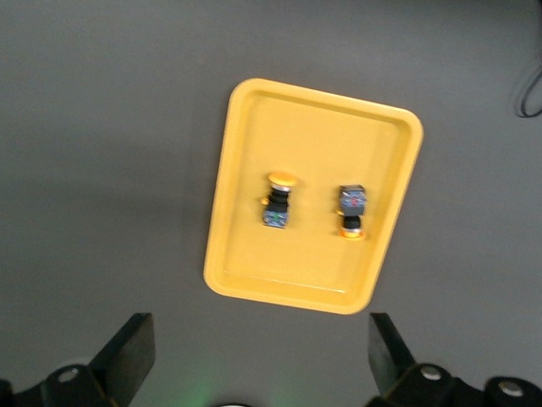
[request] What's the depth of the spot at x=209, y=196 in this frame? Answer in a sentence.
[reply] The camera is 561 mm from the spot at x=209, y=196.
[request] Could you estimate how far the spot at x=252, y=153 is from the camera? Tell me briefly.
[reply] 534 mm from the camera.
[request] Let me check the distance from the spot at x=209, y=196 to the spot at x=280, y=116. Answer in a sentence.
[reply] That's roughly 162 mm.
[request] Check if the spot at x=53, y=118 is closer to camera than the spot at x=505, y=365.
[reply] Yes.
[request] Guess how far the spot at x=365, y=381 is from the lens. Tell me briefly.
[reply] Close to 684 mm.
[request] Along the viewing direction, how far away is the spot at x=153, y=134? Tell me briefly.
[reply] Somewhere near 528 mm.
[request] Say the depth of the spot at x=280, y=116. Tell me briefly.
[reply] 515 mm, roughly.
